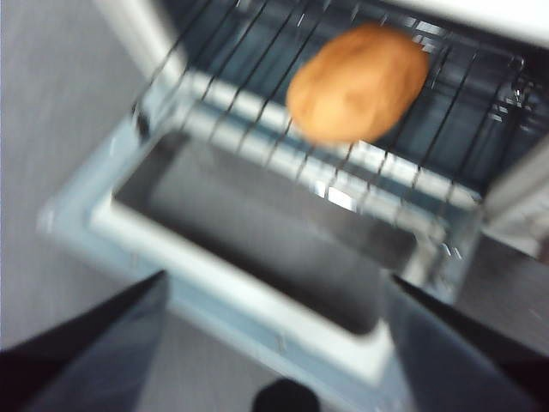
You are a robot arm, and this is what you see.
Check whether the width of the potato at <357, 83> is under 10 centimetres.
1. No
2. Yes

2

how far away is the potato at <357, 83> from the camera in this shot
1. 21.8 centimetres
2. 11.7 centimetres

1

